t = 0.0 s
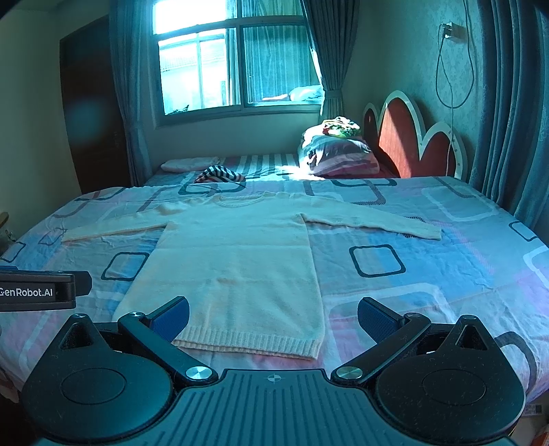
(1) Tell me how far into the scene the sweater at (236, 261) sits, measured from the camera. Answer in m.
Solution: The camera is 0.52 m from the sweater at (236, 261).
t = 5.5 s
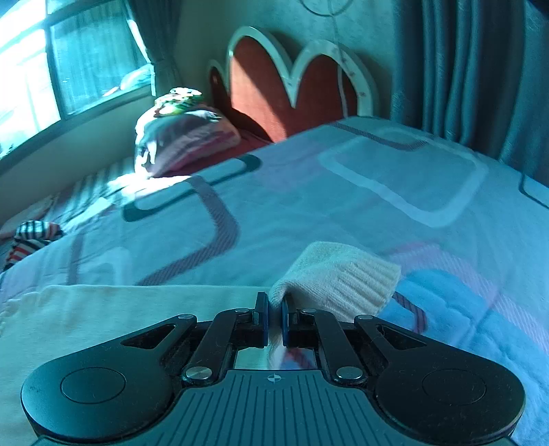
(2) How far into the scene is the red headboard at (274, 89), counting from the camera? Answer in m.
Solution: The depth is 0.98 m.
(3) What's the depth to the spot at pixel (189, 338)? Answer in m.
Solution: The camera is 0.08 m from the spot at pixel (189, 338).
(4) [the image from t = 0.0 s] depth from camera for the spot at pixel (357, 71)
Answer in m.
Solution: Close to 1.90 m.
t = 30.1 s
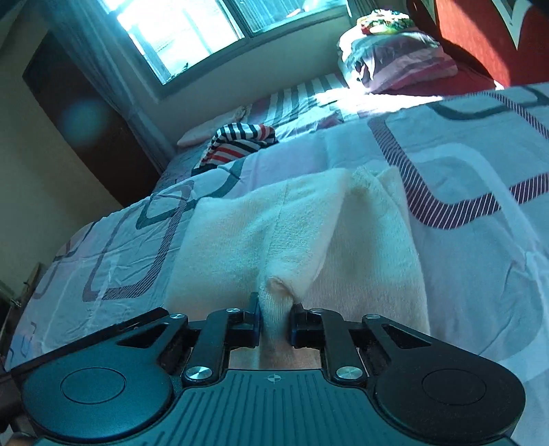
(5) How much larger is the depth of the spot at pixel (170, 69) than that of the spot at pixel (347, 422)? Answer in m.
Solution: It's 1.64 m deeper.
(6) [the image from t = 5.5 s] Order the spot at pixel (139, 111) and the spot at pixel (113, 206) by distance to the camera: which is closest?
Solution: The spot at pixel (113, 206) sits closer.
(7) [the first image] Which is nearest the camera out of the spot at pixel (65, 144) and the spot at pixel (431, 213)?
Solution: The nearer one is the spot at pixel (431, 213).
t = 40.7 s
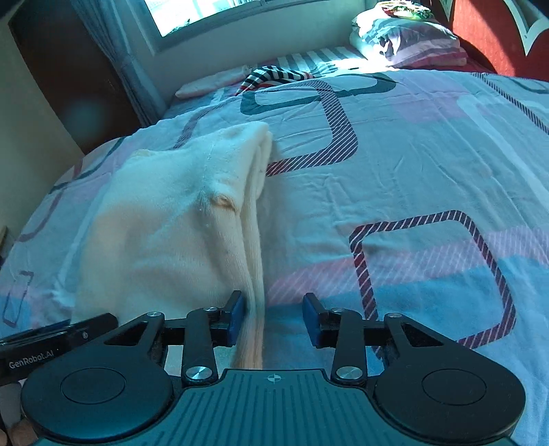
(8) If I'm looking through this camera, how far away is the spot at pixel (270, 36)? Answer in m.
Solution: It's roughly 1.38 m from the lens.
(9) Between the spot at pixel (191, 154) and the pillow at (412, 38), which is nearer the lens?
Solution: It's the spot at pixel (191, 154).
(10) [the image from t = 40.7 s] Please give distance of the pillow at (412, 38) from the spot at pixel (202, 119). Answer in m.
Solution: I'd say 1.19 m.
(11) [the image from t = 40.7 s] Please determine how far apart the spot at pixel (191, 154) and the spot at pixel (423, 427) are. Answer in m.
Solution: Somewhere around 0.26 m.
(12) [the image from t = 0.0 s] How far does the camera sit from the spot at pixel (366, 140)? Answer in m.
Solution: Depth: 2.09 m.
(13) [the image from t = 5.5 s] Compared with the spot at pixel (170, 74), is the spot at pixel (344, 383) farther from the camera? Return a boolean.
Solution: false
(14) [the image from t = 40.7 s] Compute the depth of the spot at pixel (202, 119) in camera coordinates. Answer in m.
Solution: It's about 0.40 m away.
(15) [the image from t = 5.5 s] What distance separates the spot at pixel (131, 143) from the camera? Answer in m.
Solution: 1.56 m from the camera.
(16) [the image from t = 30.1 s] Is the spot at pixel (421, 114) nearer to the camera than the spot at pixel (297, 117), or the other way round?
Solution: Should be the spot at pixel (421, 114).
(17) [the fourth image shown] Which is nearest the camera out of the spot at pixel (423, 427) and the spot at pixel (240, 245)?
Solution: The spot at pixel (423, 427) is closer.
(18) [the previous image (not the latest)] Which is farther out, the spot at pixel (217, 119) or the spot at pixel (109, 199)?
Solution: The spot at pixel (109, 199) is the more distant one.
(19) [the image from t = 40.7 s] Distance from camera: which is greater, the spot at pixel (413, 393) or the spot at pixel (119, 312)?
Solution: The spot at pixel (119, 312) is the more distant one.
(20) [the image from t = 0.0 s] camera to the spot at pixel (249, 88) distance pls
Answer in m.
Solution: Its depth is about 2.13 m.
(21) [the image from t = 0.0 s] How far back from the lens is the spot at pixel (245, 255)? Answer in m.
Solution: The camera is 0.54 m from the spot at pixel (245, 255).
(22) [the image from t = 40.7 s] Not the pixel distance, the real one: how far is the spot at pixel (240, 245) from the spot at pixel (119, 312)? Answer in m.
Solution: Approximately 0.11 m.
